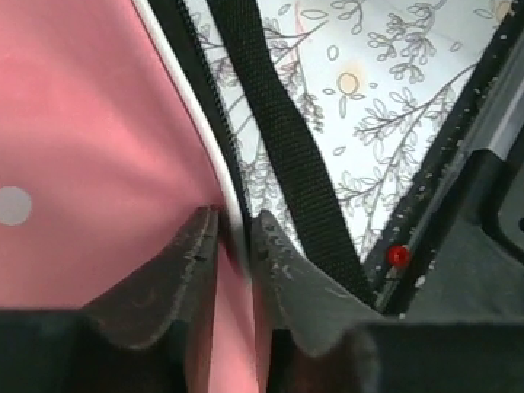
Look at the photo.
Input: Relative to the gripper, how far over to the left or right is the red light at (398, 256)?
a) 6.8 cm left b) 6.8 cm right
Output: b
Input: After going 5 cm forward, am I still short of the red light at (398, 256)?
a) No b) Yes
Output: a
